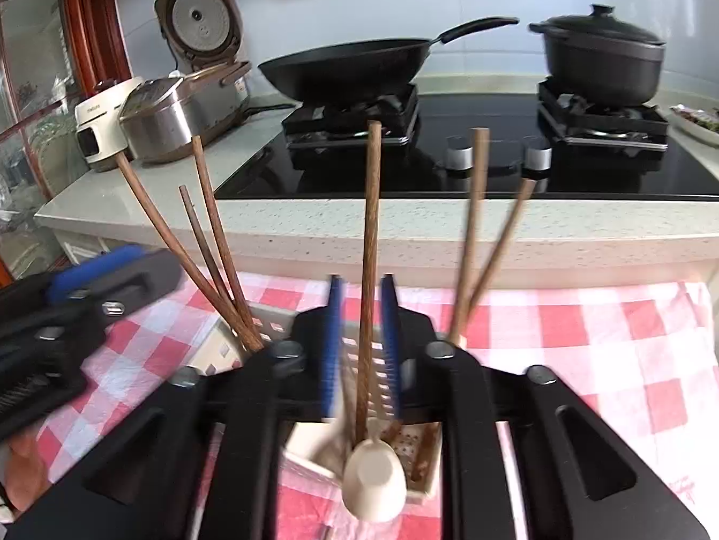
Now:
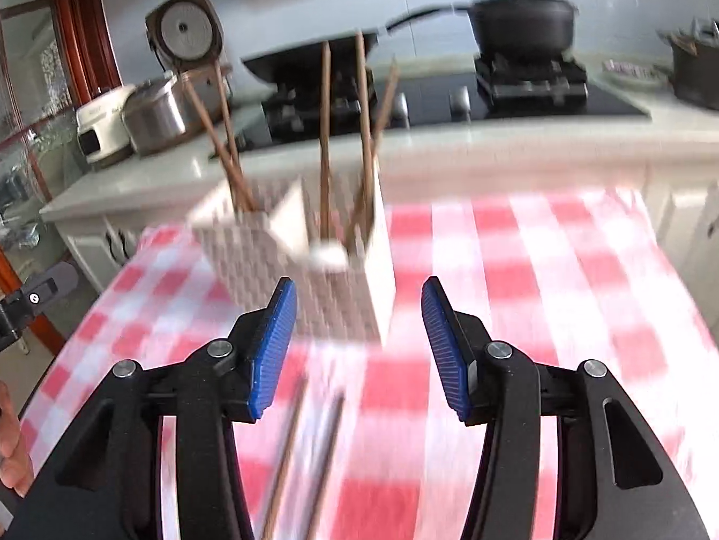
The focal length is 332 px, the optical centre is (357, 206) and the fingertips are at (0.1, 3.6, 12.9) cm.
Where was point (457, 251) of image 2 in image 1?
[517, 355]
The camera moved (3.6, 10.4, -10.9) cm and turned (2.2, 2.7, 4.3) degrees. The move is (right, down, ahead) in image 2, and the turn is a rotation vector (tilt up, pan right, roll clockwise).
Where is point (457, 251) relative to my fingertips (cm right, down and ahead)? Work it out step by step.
Same point in image 1: (517, 355)
Lens distortion: too large to triangulate
Depth: about 37.2 cm
Right of the camera: about 11.7 cm
Down from the camera: about 5.2 cm
Offset = (right, down, depth) - fingertips = (11.7, 5.2, 37.2) - (0.1, 3.6, 12.9) = (11.6, 1.6, 24.3) cm
Is that point where the fingertips would close? no
